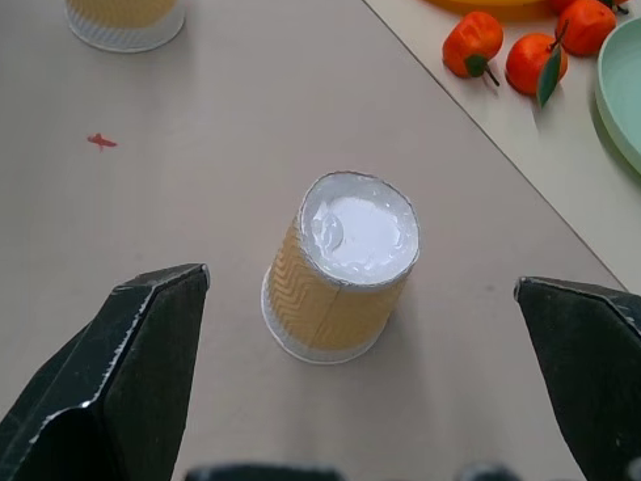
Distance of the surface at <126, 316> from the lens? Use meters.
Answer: 0.070 m
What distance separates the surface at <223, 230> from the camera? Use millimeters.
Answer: 288 mm
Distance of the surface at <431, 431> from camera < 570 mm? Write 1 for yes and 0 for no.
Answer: 1
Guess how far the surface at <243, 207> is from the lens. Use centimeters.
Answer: 29.7 cm
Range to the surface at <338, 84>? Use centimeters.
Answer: 35.4 cm
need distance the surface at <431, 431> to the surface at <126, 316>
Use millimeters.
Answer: 220 mm
